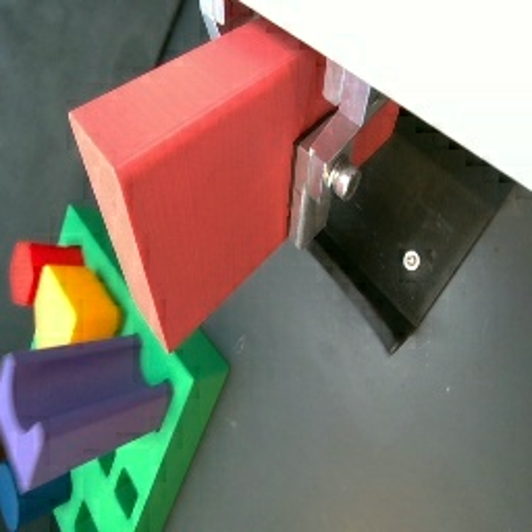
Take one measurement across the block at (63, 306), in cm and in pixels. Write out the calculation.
Actual size ~ 7.4 cm
Opposite edges: (34, 306), (117, 306)
Size in the image = 117 - 34 = 83 px
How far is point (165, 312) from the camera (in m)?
0.11
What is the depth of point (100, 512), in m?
0.32
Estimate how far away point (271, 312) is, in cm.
28.0
